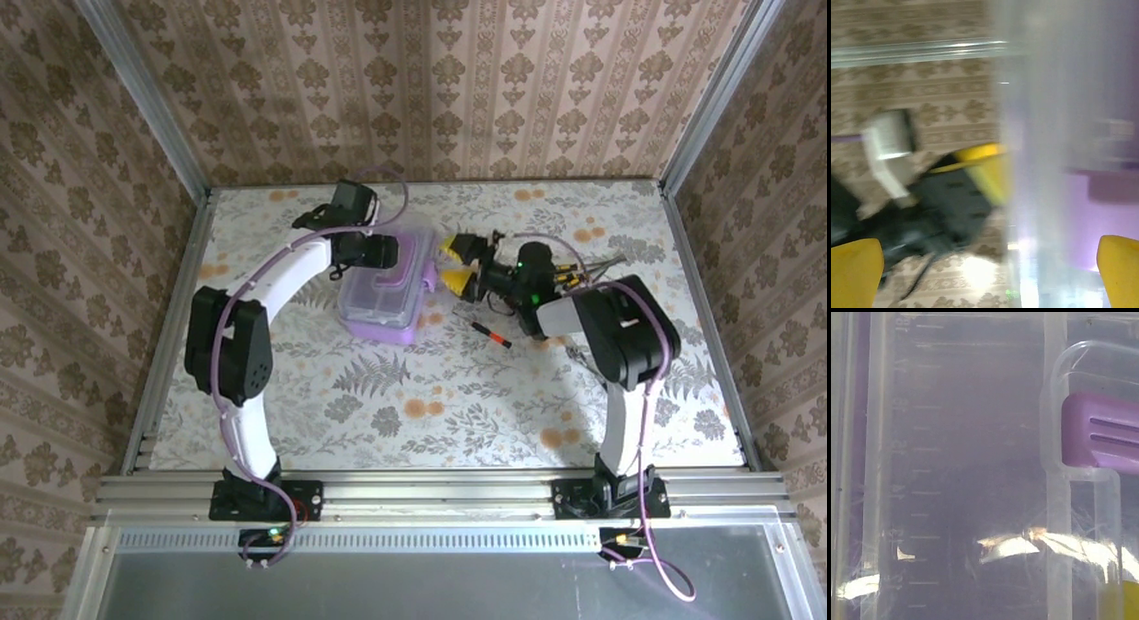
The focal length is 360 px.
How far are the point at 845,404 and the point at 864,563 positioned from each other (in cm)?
8.2

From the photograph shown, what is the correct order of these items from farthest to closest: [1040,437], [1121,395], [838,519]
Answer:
1. [1121,395]
2. [1040,437]
3. [838,519]

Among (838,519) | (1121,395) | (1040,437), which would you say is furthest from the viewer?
(1121,395)

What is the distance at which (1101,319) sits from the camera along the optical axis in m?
0.219

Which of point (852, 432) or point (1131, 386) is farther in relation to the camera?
point (1131, 386)

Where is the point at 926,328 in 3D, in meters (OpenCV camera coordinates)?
(-0.031, -0.074, 0.192)

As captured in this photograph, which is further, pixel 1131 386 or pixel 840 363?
pixel 1131 386

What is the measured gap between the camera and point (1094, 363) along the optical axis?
0.213 metres

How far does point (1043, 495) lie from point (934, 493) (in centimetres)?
5.7

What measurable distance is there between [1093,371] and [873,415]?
0.127 m

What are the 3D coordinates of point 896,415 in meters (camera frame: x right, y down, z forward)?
(-0.046, -0.026, 0.183)

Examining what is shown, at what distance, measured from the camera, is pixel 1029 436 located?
7.63 inches

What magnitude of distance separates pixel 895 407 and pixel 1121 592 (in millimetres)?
139

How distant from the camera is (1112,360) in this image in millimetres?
216

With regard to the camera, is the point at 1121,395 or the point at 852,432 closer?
the point at 852,432

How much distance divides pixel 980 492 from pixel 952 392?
5.5cm

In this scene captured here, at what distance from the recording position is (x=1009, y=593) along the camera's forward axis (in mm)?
182

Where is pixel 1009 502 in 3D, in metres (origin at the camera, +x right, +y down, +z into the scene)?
(0.013, 0.019, 0.187)

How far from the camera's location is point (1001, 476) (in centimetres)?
18.8

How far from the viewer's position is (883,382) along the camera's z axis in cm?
18.4

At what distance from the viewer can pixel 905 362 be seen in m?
0.187

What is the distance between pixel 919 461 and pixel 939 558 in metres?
0.050

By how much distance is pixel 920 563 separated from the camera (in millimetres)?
176
